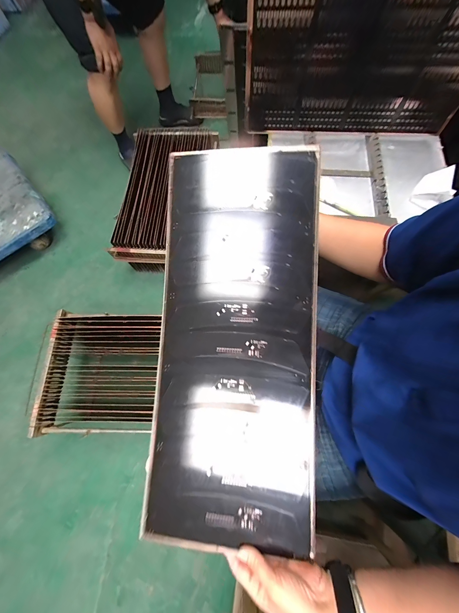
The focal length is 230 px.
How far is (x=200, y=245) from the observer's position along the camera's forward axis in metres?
0.390

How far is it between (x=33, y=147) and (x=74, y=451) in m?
1.672

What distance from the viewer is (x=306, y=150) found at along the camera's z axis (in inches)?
14.68

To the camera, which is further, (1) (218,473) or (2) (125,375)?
(2) (125,375)

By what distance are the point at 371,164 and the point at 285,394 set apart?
63.7 cm

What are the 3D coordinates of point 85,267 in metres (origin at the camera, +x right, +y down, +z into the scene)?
(-0.693, -0.188, 1.086)

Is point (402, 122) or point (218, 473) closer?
point (218, 473)

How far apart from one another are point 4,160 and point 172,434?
1.634 meters

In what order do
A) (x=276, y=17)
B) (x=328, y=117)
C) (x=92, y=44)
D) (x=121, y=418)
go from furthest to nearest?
(x=92, y=44), (x=121, y=418), (x=328, y=117), (x=276, y=17)

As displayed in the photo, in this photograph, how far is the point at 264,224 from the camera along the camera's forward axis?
375mm

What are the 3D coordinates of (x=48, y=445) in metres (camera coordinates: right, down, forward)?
(-0.727, 0.559, 0.909)

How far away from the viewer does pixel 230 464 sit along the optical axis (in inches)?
13.75

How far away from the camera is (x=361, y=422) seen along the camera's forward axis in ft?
1.020

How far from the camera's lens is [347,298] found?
1.783 ft

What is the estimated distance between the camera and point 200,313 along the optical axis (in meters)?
0.380

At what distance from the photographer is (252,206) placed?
1.254 ft

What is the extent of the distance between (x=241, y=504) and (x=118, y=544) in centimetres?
84.4

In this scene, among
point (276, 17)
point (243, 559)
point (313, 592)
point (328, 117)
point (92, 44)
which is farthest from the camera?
point (92, 44)

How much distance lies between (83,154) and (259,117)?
3.499 ft

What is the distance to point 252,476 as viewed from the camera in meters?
0.342

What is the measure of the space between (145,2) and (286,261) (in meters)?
1.360

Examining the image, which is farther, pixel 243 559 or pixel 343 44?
pixel 343 44

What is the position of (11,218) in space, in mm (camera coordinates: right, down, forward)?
(-1011, -408, 1046)
